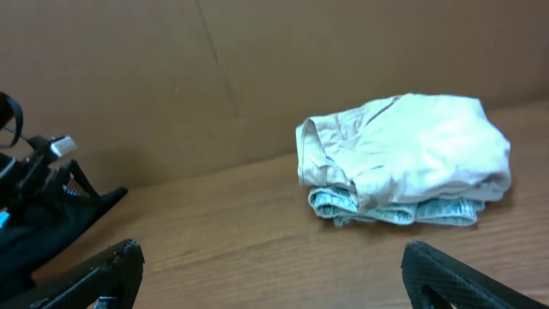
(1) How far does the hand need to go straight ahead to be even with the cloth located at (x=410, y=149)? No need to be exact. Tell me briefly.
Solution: 284 millimetres forward.
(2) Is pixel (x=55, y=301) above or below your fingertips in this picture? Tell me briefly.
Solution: In the picture, pixel (x=55, y=301) is below the fingertips.
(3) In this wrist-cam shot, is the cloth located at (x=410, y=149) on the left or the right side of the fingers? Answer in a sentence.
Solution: It's right for the cloth located at (x=410, y=149).
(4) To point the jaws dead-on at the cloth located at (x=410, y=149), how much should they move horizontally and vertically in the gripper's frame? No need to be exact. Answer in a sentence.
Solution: It's 192 millimetres right and 85 millimetres down in the gripper's frame.
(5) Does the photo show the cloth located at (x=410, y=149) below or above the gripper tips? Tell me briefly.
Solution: The cloth located at (x=410, y=149) appears above the gripper tips in the photo.
